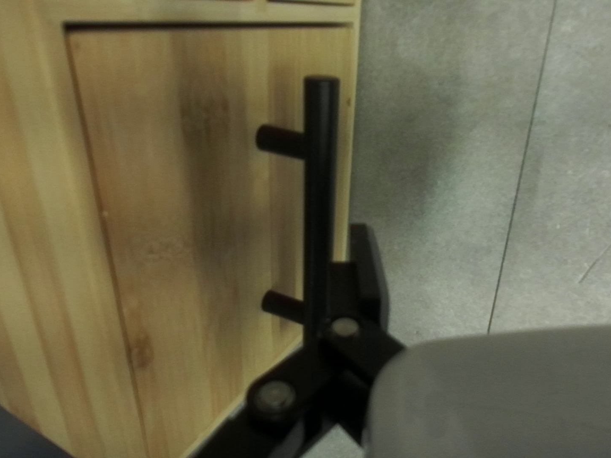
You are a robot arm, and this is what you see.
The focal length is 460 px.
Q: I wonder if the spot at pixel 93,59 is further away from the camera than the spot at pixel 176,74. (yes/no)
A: no
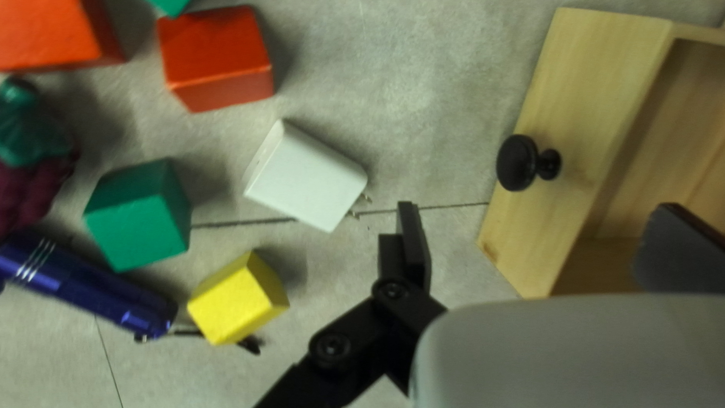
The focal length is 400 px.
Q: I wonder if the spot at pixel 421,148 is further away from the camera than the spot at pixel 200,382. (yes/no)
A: no
